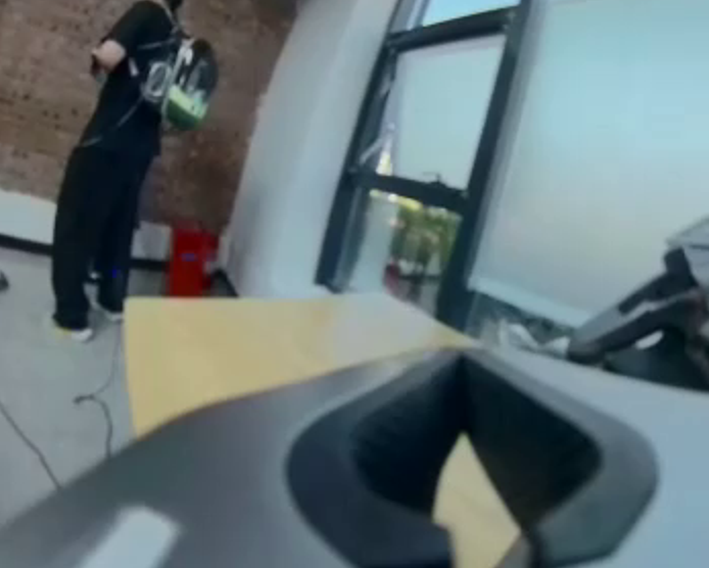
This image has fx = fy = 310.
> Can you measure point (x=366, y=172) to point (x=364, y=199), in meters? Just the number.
0.22
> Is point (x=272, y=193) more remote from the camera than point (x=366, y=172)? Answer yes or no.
Yes.
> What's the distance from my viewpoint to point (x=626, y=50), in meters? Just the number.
0.56
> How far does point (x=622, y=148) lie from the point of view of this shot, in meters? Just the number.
0.66
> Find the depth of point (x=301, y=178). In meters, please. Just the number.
1.65
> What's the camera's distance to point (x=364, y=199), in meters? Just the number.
1.82
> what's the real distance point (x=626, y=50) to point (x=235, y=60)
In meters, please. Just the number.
2.65
